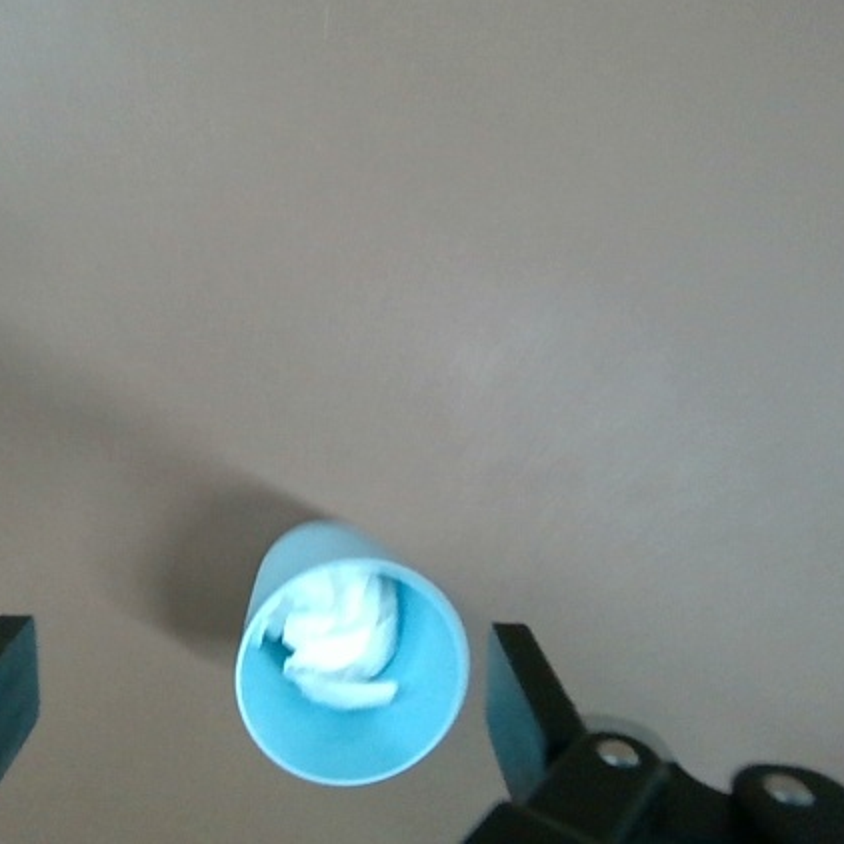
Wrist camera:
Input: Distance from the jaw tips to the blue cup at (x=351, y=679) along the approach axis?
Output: 0.116 m
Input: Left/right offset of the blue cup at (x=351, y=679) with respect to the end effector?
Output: Right 0.024 m
